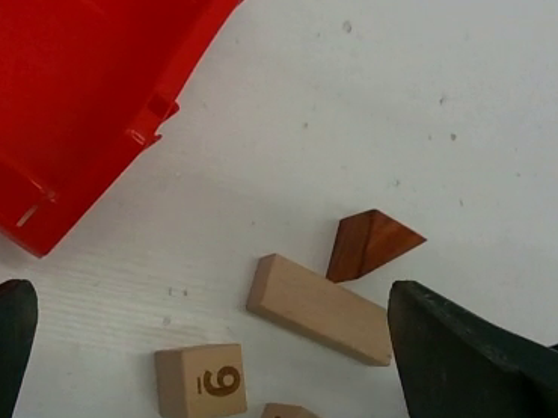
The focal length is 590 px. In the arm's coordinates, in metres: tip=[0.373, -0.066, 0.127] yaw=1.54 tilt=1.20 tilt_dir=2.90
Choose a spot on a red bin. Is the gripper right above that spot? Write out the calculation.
Red bin: at (3, 24)
Spot straight below the gripper: (79, 359)
Gap right in the picture ≈ -0.049 m
Gap up in the picture ≈ 0.145 m
Picture right, in the arm's axes = (cos(yaw), sin(yaw)) = (cos(1.54), sin(1.54)) = (0.031, 1.000)
Picture up, in the arm's axes = (-sin(yaw), cos(yaw)) = (-1.000, 0.031)
Move = gap right · picture right + gap up · picture up = -0.049 · (0.031, 1.000) + 0.145 · (-1.000, 0.031) = (-0.147, -0.045) m
Goal = tip + move = (0.373, -0.066) + (-0.147, -0.045) = (0.226, -0.111) m
Length of the move = √((-0.147)² + (-0.045)²) = 0.154 m
Lined up (within 0.02 m)? 0.154 ≥ 0.02, so no
